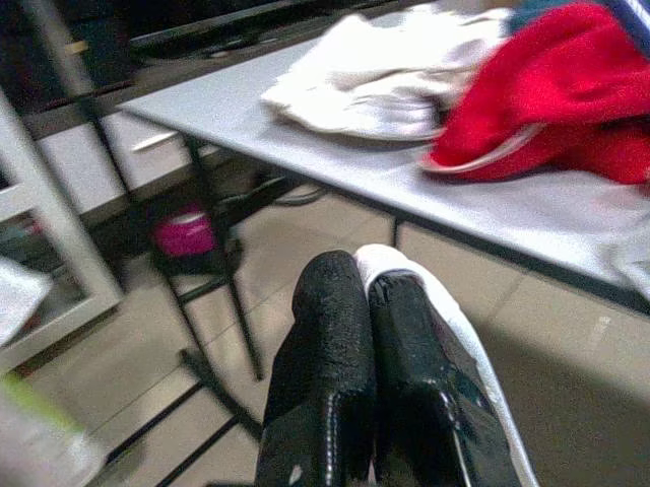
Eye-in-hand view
Depth reading at the spot at <354, 362>? It's about 61 millimeters away.
Depth reading at the spot at <516, 106>? Maybe 293 millimeters.
Which is nearest the camera out of the spot at <366, 121> and the spot at <67, 214>? The closer one is the spot at <366, 121>.
Estimate the camera's range to the spot at <276, 401>. I'd say 62 millimeters.
